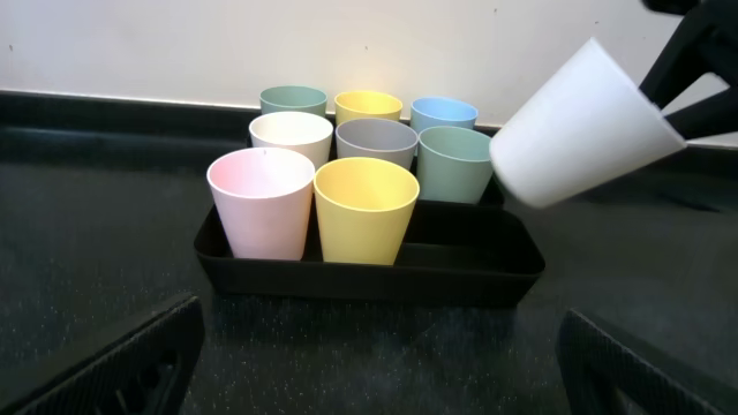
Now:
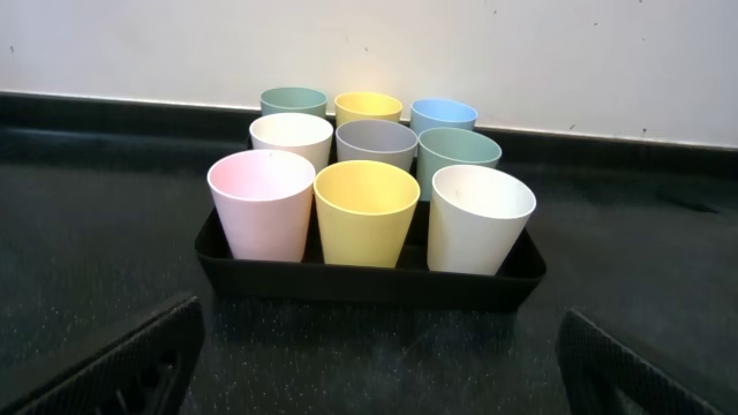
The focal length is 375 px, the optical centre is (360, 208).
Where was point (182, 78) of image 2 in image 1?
[182, 77]
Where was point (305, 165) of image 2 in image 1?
[304, 163]
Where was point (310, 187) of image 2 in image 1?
[310, 184]
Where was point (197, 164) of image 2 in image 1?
[198, 163]
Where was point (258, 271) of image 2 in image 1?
[258, 270]
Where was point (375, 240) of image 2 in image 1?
[374, 237]
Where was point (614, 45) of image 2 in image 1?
[614, 44]
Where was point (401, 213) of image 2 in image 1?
[401, 210]
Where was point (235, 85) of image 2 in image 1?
[235, 84]
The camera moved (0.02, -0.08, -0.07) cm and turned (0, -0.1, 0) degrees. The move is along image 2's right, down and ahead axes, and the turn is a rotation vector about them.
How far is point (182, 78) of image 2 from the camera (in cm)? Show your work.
In image 1: (182, 77)
Lens distortion: small
With the camera's turn undone = (182, 77) rotated by (0, 0.1, 0) degrees = (183, 77)
Parallax in x = 183 - 182 = 1 px, too small to triangulate
Depth by eye ≈ 46.4 cm
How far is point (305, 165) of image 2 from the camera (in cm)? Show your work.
In image 1: (304, 163)
Lens distortion: small
With the camera's turn undone = (304, 163) rotated by (0, 0.1, 0) degrees = (305, 163)
Parallax in y = 163 - 165 = -2 px, too small to triangulate
Depth by eye ≈ 29.2 cm
